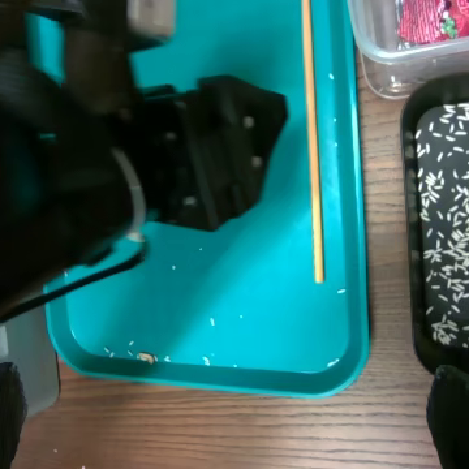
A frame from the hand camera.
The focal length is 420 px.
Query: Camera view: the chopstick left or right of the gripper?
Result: Right
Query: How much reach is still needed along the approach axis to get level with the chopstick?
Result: 21.9 centimetres
